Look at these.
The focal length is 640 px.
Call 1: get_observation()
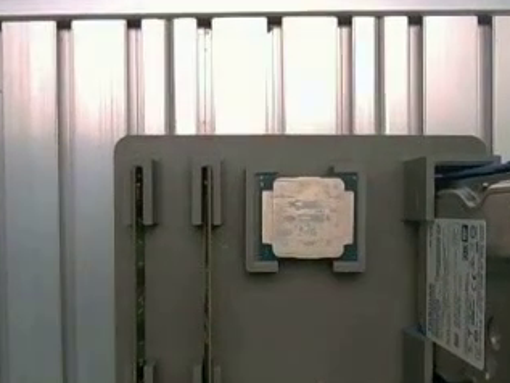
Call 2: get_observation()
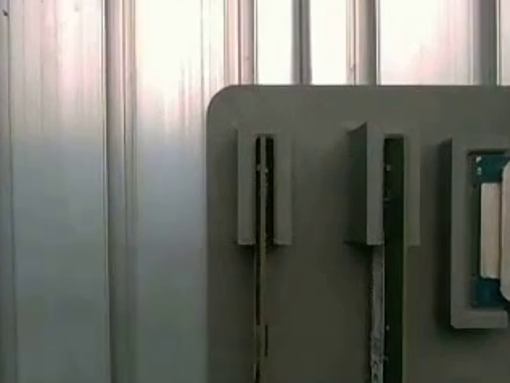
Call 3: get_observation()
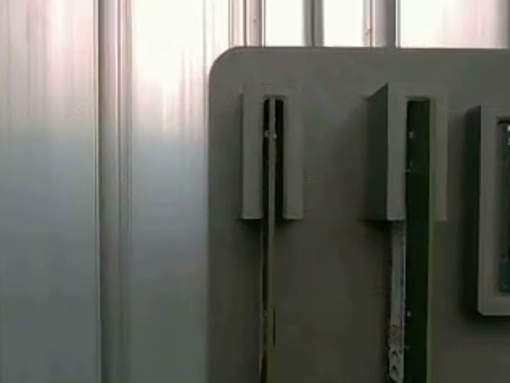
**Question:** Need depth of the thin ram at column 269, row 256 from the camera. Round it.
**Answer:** 15 centimetres

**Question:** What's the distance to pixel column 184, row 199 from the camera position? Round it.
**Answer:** 19 centimetres

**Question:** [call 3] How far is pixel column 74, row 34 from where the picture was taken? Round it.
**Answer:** 19 centimetres

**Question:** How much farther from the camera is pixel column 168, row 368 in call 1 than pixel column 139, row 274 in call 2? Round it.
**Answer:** 14 centimetres

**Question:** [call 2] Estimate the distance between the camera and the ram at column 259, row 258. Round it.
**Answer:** 17 centimetres

